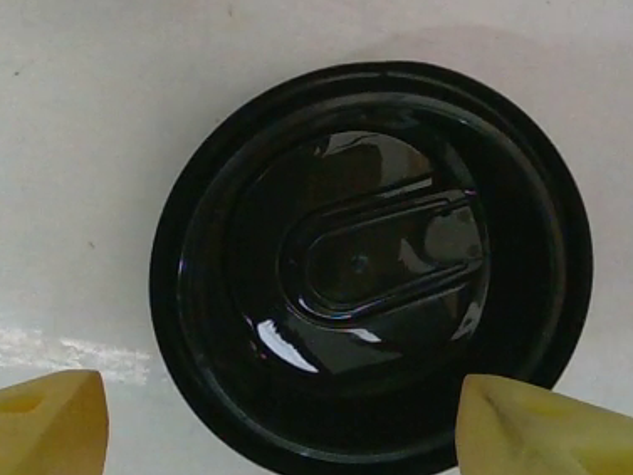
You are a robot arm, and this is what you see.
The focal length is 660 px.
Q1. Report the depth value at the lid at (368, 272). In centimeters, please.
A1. 14.8 cm

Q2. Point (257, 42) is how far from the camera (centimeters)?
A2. 14.3 cm

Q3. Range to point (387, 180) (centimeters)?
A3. 14.5 cm

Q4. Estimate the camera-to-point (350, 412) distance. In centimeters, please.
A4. 14.9 cm

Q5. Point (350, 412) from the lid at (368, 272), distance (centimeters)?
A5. 3.1 cm

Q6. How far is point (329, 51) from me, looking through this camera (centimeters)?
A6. 14.7 cm

